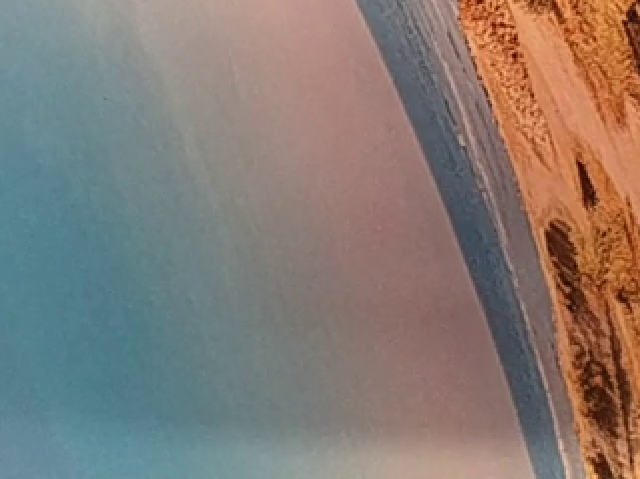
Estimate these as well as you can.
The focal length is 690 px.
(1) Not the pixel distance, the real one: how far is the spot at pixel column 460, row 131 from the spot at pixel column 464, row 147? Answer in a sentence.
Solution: The spot at pixel column 460, row 131 and the spot at pixel column 464, row 147 sit about 0.4 cm from each other.
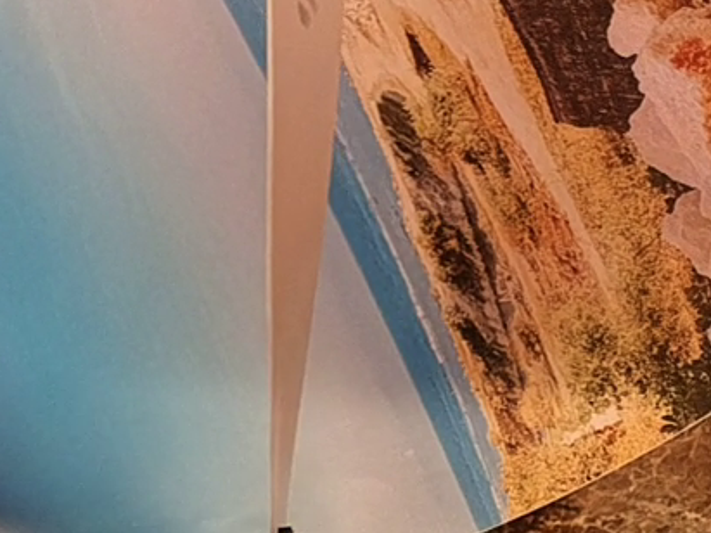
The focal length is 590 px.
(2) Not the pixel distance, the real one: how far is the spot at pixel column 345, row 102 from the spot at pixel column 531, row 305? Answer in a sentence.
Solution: The spot at pixel column 345, row 102 and the spot at pixel column 531, row 305 sit about 7.2 cm from each other.
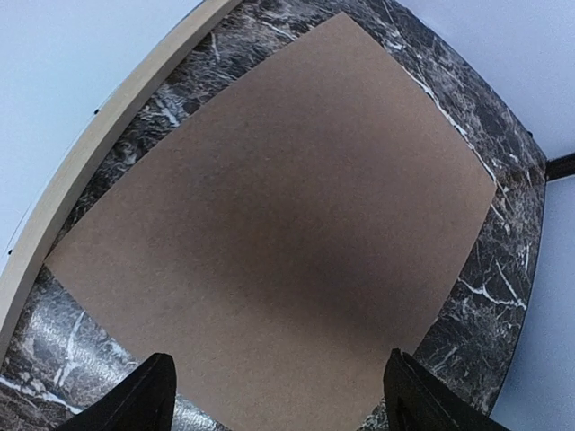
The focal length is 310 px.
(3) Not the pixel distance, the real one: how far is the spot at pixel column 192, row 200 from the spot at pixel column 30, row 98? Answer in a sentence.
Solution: The spot at pixel column 192, row 200 and the spot at pixel column 30, row 98 sit about 18.3 cm from each other.
